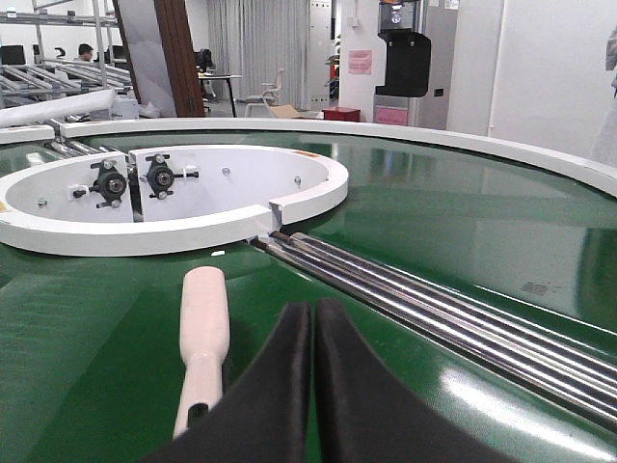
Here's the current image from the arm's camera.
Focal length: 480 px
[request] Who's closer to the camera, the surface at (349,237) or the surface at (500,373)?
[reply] The surface at (500,373).
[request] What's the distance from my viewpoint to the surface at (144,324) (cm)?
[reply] Its depth is about 47.6 centimeters.
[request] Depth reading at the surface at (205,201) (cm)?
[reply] 117.5 centimeters.
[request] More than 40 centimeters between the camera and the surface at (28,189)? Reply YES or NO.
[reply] YES
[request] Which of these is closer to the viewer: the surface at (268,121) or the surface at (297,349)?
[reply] I'd say the surface at (297,349).
